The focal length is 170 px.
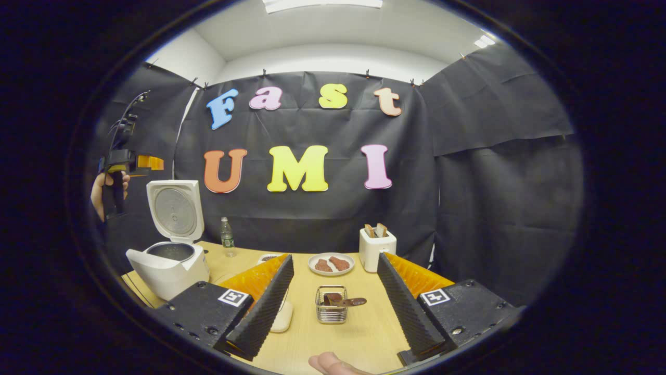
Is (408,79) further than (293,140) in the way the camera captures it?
Yes

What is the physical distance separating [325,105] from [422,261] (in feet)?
4.53

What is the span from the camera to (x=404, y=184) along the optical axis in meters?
0.98

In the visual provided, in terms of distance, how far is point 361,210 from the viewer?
3.085 feet

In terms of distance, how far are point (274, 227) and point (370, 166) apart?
67.9 centimetres

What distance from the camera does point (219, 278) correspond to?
42.7 cm

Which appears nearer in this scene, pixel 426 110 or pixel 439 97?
pixel 439 97

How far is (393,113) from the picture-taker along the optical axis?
98.2 cm

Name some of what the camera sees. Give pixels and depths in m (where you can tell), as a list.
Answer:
- wooden spoon (349, 301)
- bench (364, 333)
- chopstick holder (331, 311): 0.287 m
- rice cooker (169, 260)

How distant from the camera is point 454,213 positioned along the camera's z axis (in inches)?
31.41

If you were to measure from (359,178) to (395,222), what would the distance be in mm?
386

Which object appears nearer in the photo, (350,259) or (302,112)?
(350,259)

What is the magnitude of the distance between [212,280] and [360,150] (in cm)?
105.3

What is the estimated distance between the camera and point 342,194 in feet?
3.07

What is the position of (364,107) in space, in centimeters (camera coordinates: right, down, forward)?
(20.4, -63.0, 96.9)

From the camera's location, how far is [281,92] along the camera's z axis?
2.969 ft

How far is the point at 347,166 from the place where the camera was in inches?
37.30

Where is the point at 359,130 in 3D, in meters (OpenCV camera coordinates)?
(0.153, -0.423, 0.957)
